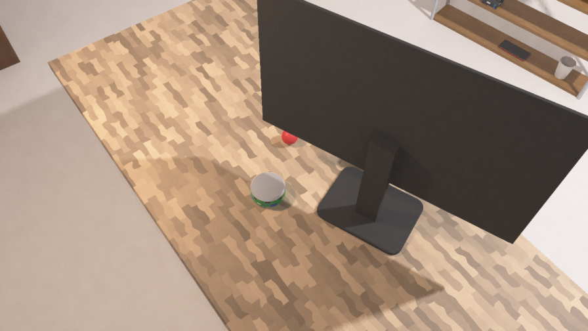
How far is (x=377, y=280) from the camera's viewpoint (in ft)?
3.823

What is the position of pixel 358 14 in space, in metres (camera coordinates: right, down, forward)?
(0.351, -0.819, 2.858)

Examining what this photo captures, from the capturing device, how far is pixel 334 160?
1.351 metres

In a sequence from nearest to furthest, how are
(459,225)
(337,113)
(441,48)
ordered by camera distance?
(337,113) → (459,225) → (441,48)

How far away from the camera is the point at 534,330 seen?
110.7 centimetres

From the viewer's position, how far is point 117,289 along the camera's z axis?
194.1cm

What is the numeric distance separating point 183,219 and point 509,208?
0.716 m

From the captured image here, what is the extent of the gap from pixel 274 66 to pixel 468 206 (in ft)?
1.576

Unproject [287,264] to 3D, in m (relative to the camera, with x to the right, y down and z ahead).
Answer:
(-0.014, 0.222, 1.183)

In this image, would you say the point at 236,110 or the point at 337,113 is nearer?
the point at 337,113

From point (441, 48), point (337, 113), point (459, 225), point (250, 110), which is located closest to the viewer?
point (337, 113)

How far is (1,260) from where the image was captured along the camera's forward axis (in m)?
1.999

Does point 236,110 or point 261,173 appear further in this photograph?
point 236,110

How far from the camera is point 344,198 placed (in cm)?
127.5

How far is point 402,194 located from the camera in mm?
1283

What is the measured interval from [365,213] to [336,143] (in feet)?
0.646

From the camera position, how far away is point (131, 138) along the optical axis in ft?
4.531

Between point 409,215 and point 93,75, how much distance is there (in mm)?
966

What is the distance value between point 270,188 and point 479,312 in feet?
1.769

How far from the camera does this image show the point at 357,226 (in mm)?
1230

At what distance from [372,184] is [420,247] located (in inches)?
8.24

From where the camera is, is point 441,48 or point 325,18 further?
point 441,48

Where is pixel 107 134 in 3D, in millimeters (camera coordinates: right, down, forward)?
(-490, -80, 1386)
